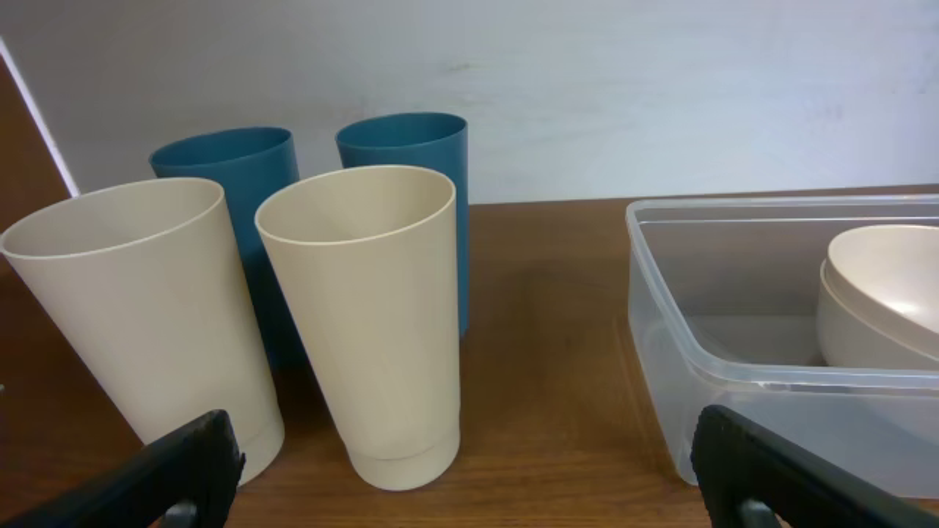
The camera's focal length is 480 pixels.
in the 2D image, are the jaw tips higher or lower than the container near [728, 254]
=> lower
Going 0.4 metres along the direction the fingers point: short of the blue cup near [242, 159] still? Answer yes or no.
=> no
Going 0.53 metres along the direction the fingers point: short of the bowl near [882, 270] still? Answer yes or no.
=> no
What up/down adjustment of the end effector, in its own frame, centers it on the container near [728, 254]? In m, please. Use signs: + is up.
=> -0.080
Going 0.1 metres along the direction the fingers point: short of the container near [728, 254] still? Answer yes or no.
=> yes
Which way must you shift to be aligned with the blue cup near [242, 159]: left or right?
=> left
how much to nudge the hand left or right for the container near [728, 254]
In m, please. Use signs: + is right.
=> +0.197
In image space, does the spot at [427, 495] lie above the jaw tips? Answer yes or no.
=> no
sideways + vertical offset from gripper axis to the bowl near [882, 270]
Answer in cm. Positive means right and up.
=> [+29.6, -8.1]
